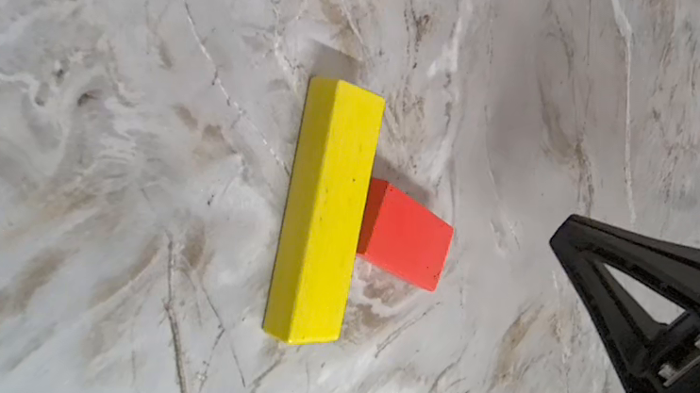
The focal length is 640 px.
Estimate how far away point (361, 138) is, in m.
0.23
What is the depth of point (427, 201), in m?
0.30
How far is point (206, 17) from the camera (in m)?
0.19
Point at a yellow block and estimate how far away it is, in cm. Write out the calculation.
Pixel: (331, 167)
Opposite edges: (299, 342), (348, 84)
Apparent size = √((348 - 299)² + (342 - 84)²) = 263 px
Actual size ≈ 8.8 cm
Distance = focal length × actual size / apparent size = 640 × 8.8 / 263 = 21.4 cm
